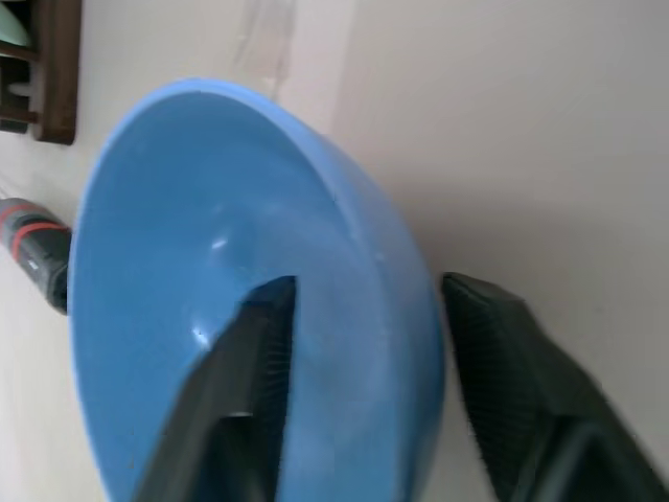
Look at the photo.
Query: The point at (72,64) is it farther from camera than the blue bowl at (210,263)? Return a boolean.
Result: true
